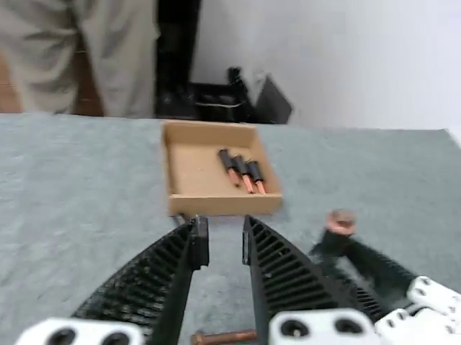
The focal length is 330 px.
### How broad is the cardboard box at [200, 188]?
About 15.8 centimeters

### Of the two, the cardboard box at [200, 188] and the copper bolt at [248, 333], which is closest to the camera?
The copper bolt

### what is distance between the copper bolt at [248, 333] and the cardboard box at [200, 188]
About 20.7 centimeters

